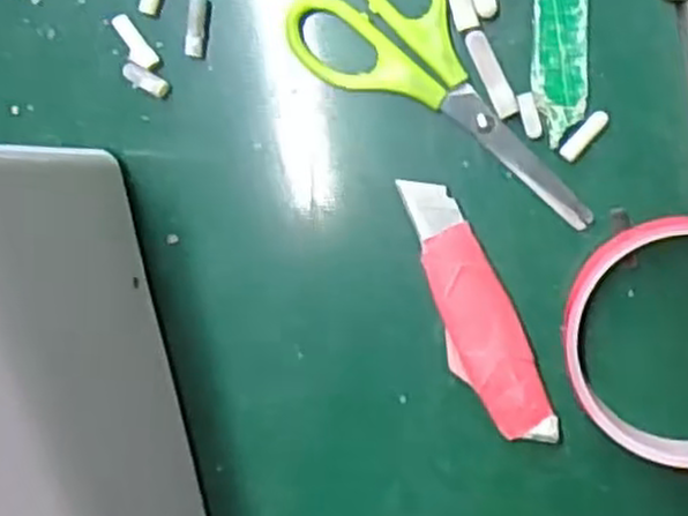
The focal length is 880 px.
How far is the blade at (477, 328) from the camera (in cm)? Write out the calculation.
Opposite edges: (419, 182), (521, 439)
Physical size ≈ 9.9 cm
Apparent size = √((521 − 419)² + (439 − 182)²) = 277 px
Distance from the camera = focal length × physical size / apparent size = 880 × 9.9 / 277 = 31.5 cm
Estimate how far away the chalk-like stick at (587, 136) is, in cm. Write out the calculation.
Opposite edges: (606, 112), (563, 159)
Physical size ≈ 2.3 cm
Apparent size = √((606 − 563)² + (159 − 112)²) = 64 px
Distance from the camera = focal length × physical size / apparent size = 880 × 2.3 / 64 = 31.6 cm
